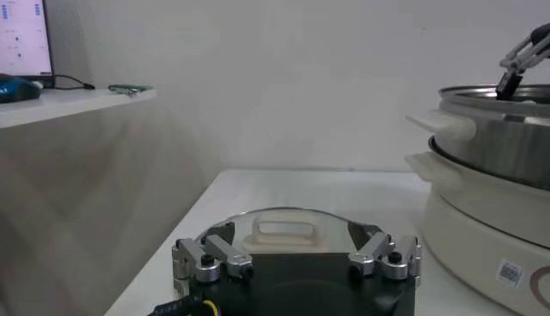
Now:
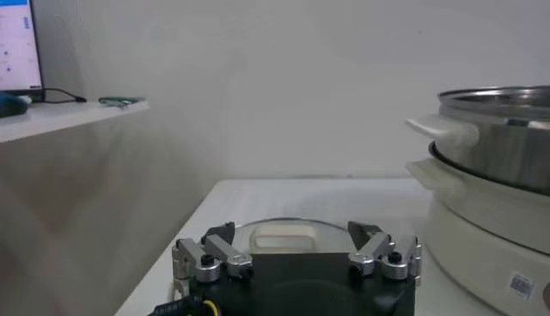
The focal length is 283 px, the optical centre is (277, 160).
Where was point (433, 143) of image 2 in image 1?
[433, 138]
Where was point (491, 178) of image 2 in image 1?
[487, 171]
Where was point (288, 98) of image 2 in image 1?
[293, 90]
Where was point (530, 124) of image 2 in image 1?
[526, 120]
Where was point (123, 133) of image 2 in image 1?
[129, 121]
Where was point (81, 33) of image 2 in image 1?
[90, 20]
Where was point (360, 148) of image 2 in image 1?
[362, 142]
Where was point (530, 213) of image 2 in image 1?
[522, 205]
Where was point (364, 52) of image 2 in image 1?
[369, 47]
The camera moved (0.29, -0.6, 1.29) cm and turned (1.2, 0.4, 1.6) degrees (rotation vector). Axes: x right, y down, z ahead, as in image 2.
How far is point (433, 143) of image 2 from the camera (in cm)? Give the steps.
Match in image 1: (433, 138)
Lens distortion: small
Without the rotation = (433, 138) rotated by (-1.2, -0.4, -1.6) degrees = (430, 140)
Shift in x = 430 - 433 = -3 px, too small to triangulate
Depth by eye ≈ 38.8 cm
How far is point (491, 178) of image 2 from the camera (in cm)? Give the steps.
Match in image 1: (487, 171)
Lens distortion: small
Without the rotation = (487, 171) rotated by (-1.2, -0.4, -1.6) degrees = (484, 171)
Shift in x = 484 - 491 = -7 px, too small to triangulate
Depth by eye ≈ 27.7 cm
